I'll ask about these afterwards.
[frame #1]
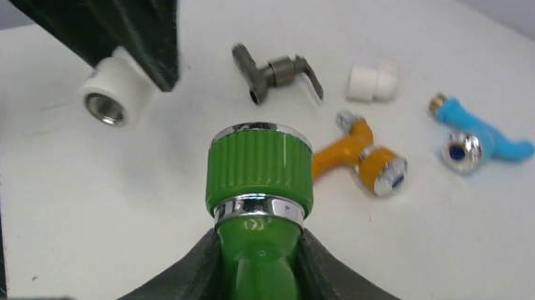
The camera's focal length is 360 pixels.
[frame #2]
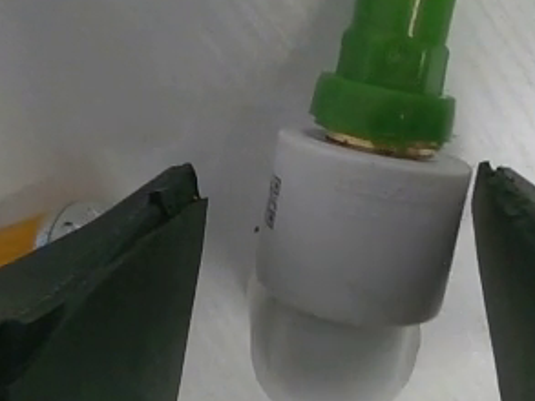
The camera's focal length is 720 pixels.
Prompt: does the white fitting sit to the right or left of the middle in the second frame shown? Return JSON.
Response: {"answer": "right"}

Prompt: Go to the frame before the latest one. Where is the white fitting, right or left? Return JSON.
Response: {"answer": "right"}

